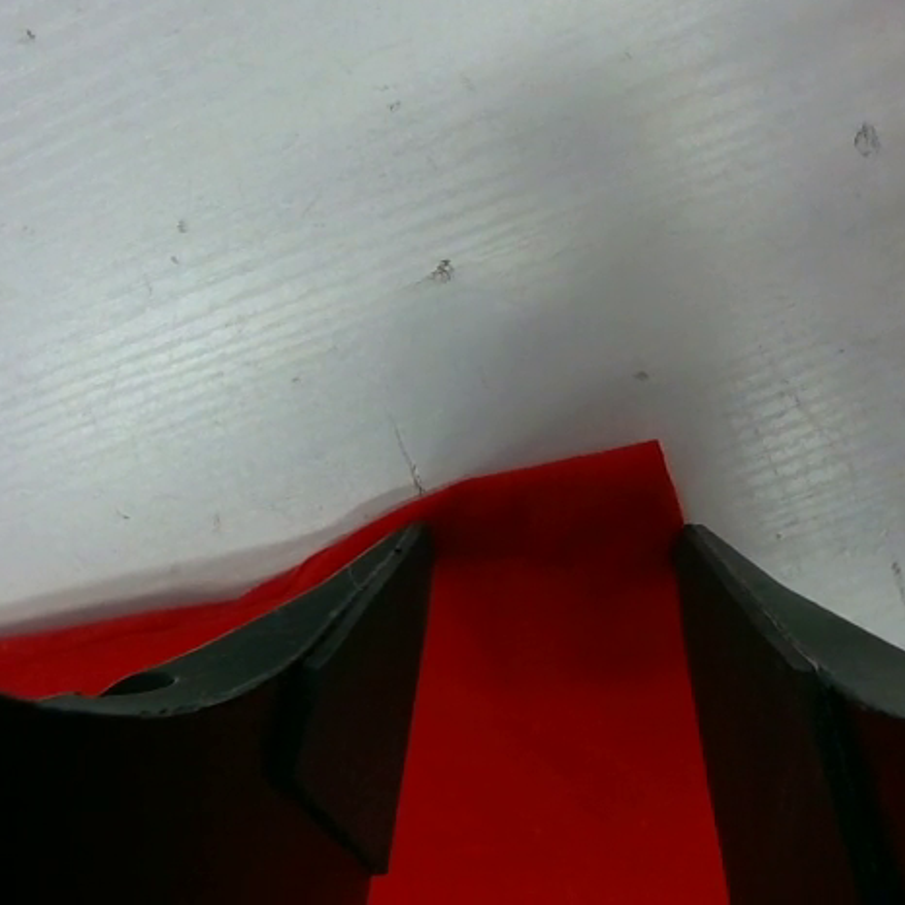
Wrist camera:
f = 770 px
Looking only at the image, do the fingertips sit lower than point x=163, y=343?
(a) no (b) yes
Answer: (b)
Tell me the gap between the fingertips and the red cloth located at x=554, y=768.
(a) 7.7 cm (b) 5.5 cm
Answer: (b)
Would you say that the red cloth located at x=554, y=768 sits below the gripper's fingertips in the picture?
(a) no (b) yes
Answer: (b)
